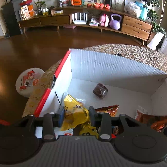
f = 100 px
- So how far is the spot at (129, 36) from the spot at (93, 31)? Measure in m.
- 0.693 m
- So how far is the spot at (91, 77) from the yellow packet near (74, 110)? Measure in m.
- 0.154 m
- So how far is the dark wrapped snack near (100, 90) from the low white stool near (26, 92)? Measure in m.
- 0.580 m
